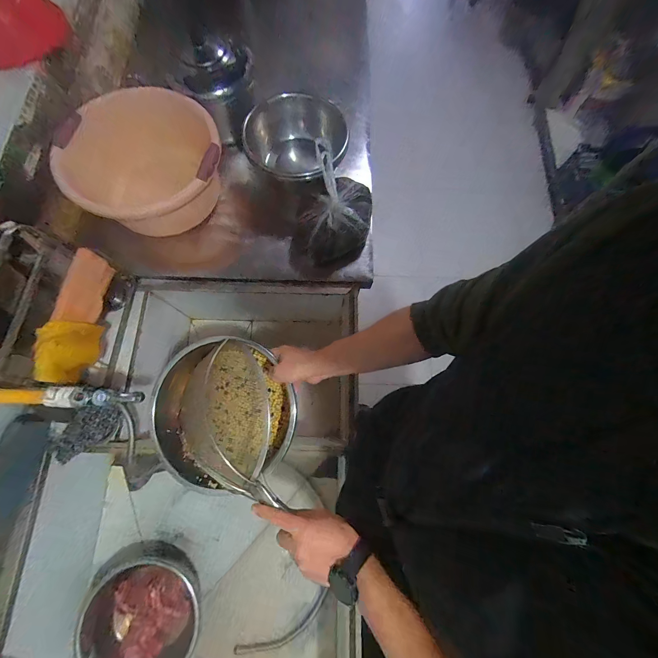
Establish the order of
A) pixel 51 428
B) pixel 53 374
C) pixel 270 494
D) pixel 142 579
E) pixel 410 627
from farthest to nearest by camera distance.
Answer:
pixel 142 579, pixel 51 428, pixel 53 374, pixel 270 494, pixel 410 627

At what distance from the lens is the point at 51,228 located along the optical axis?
756 millimetres

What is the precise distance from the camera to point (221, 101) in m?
0.788

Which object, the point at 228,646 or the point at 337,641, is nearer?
the point at 337,641

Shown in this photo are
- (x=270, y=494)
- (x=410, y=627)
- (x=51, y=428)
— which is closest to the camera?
(x=410, y=627)

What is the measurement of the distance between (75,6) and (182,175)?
53.0 cm

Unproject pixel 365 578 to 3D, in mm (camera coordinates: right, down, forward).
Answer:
(49, 331, 393)

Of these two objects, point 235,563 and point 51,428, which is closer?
point 51,428

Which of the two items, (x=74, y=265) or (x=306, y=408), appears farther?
(x=306, y=408)

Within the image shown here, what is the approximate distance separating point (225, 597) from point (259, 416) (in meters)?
0.577

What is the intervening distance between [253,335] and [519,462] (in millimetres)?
814

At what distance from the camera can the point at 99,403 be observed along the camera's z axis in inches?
20.35

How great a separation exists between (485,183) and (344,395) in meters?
0.584

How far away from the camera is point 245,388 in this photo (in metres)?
0.623

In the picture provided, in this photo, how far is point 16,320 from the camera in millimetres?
568

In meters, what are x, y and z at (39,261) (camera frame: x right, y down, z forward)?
(-0.585, -0.135, 0.599)

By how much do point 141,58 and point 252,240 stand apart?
74.8 cm

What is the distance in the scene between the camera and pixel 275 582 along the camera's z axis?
83.6 centimetres

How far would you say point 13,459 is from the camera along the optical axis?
2.130ft

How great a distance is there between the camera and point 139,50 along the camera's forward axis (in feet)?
3.086

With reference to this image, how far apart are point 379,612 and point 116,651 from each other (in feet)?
2.725

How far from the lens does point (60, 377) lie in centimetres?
56.3

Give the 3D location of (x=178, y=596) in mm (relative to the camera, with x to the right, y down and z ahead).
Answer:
(-385, 683, 756)
